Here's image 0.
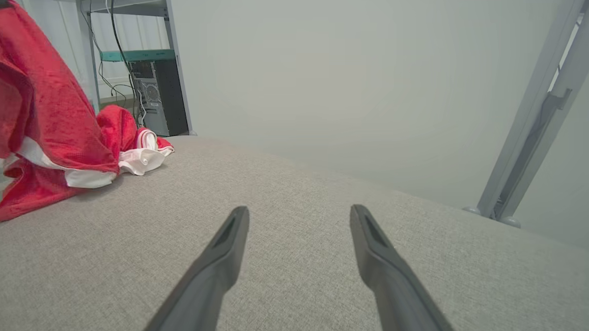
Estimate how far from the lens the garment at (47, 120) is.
11.0 in or so.
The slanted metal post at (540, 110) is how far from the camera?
I'd say 17.2 in.
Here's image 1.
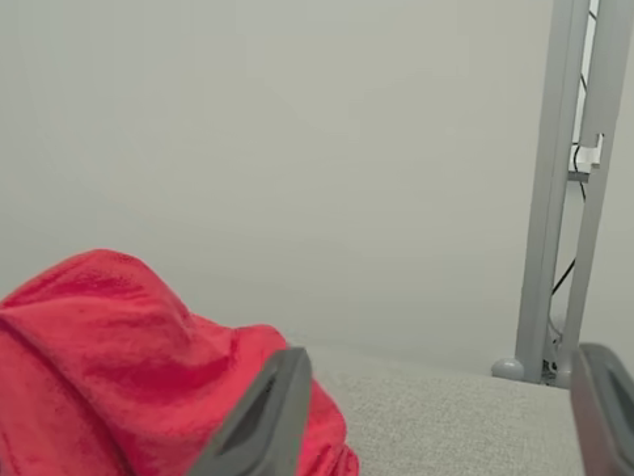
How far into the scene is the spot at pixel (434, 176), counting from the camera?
Estimated at 26.6 in.
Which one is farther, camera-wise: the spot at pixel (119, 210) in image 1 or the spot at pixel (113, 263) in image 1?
Probably the spot at pixel (119, 210) in image 1.
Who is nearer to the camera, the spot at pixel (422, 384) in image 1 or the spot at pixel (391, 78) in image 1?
The spot at pixel (422, 384) in image 1 is closer to the camera.
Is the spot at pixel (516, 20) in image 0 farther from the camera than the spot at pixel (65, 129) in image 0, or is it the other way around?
My answer is the spot at pixel (516, 20) in image 0.
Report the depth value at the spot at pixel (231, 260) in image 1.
About 31.0 in.
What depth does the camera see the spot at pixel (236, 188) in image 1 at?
Roughly 29.9 in from the viewpoint.
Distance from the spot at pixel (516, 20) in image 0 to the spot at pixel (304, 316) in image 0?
Roughly 22.0 in.
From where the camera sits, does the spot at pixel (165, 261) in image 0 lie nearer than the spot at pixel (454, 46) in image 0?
yep
